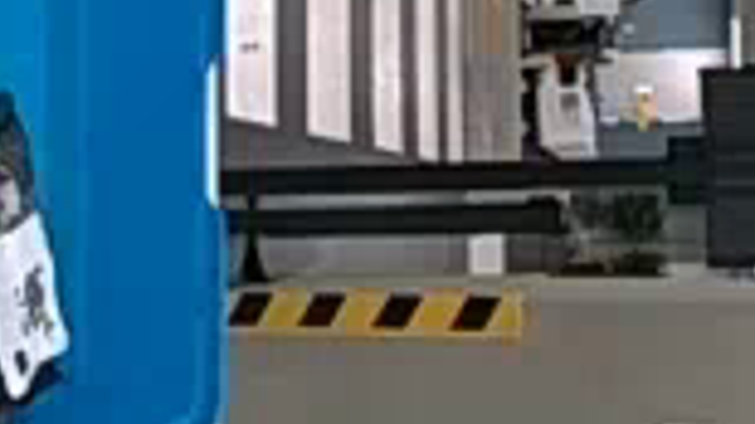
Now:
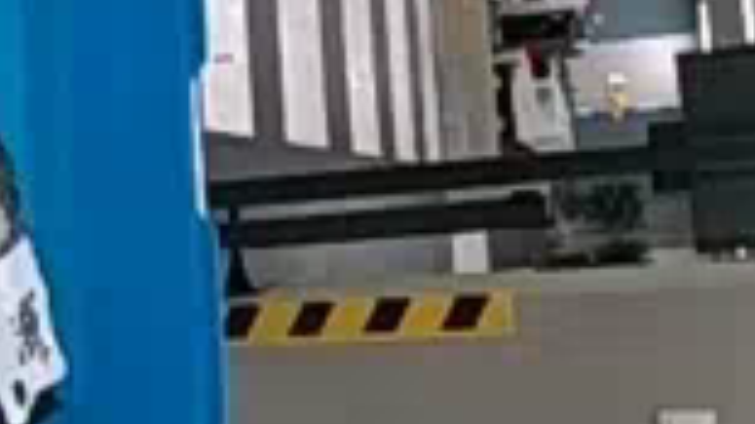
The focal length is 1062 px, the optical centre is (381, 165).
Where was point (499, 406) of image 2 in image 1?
[504, 410]
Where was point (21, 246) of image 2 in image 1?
[31, 220]
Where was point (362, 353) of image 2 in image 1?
[370, 347]
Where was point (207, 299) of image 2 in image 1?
[210, 283]
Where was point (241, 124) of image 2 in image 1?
[264, 113]
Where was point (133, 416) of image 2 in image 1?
[132, 395]
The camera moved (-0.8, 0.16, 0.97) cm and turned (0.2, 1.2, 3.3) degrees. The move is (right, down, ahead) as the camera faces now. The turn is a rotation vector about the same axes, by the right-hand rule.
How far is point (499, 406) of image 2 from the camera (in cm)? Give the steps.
Match in image 1: (504, 410)
Lens distortion: small
Corrected for the turn = (504, 410) rotated by (-0.2, -1.2, -3.3) degrees = (496, 406)
Disparity in x = 496 - 499 = -3 px, too small to triangulate
Depth by eye ≈ 247.3 cm
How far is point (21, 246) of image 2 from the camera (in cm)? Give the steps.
Match in image 1: (31, 220)
Lens distortion: small
Corrected for the turn = (31, 220) rotated by (-0.2, -1.2, -3.3) degrees = (10, 245)
Disparity in x = 10 - 21 = -11 px
Pixels from centre = 10 - 381 = -371 px
Depth = (focal length * move right - pixels from centre * move ahead) / disparity = (1062 * (-0.8) - (-371) * 0.97) / (-11) = (-849.6 - (-359.87)) / (-11) = -489.73 / (-11) = 44.5 cm
